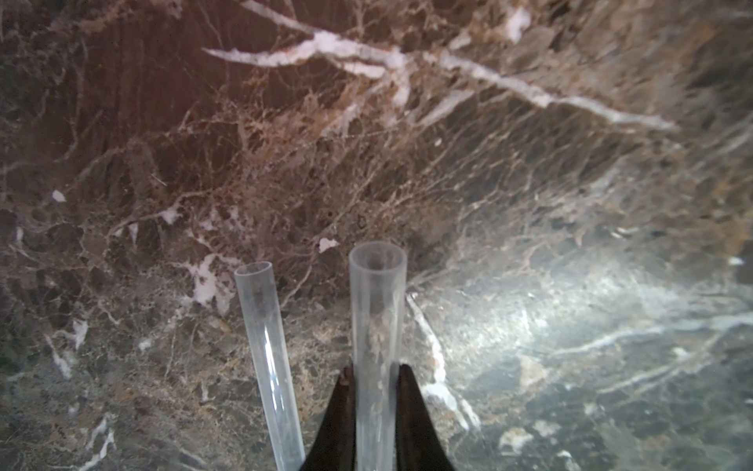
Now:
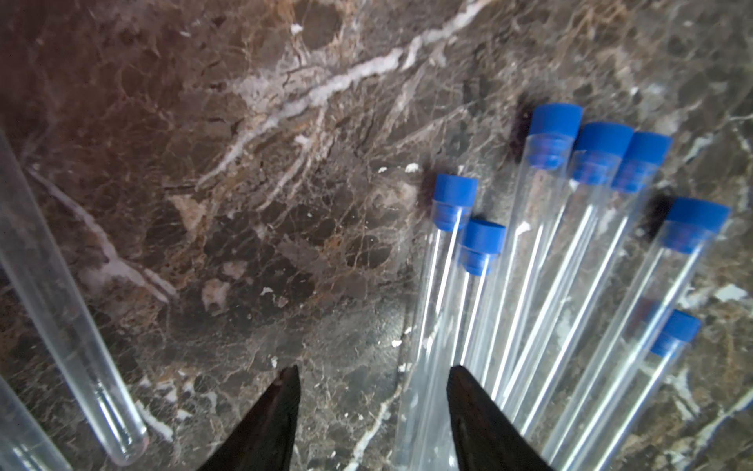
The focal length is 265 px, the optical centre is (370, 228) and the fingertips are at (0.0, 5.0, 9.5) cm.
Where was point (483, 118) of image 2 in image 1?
out of view
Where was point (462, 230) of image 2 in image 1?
out of view
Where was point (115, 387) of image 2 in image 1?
out of view
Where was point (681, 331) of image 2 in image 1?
out of view
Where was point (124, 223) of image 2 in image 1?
[466, 360]
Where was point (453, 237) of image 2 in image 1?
out of view
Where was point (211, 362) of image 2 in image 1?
out of view
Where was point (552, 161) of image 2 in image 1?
out of view
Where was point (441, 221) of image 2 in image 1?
out of view
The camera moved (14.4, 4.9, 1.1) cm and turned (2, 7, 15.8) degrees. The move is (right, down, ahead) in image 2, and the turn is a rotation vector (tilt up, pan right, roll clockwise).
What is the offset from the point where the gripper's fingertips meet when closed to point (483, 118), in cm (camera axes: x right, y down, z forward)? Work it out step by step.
Same point in image 1: out of view, so can't triangulate
Depth by eye ~ 10.7 cm
Right of the camera ~ 4.6 cm
Down from the camera ~ -4.2 cm
Offset = (right, down, depth) - fingertips = (4.6, -4.2, 10.7) - (0.0, 5.0, 9.5) = (4.6, -9.2, 1.2) cm
Between the fingers? no
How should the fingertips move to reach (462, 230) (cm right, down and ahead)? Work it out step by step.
Same point in image 1: out of view, so can't triangulate
Depth by eye ~ 10.7 cm
Right of the camera = (x - centre x) * depth / focal length = (462 - 370) * 10.7 / 265 = 3.7 cm
Down from the camera = (y - centre y) * depth / focal length = (230 - 228) * 10.7 / 265 = 0.1 cm
Offset = (right, down, depth) - fingertips = (3.7, 0.1, 10.7) - (0.0, 5.0, 9.5) = (3.7, -4.9, 1.2) cm
Between the fingers? no
